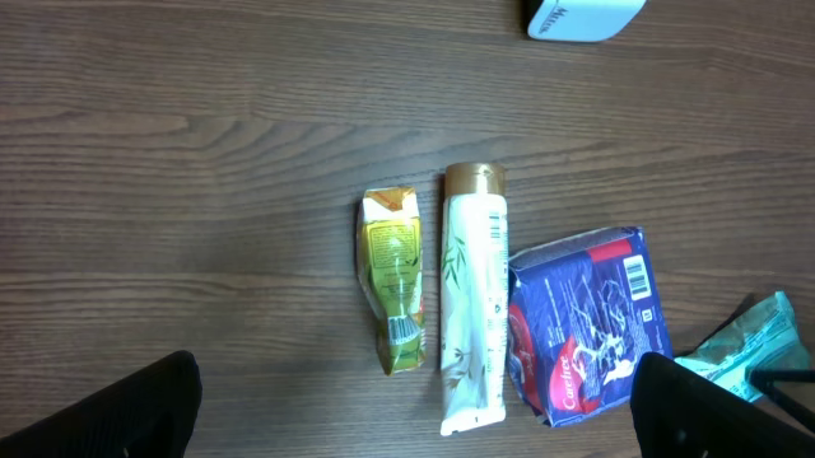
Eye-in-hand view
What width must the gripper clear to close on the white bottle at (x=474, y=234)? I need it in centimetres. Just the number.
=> 5
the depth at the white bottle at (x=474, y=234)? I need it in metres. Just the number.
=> 0.31
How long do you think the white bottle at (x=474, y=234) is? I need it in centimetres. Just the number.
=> 19
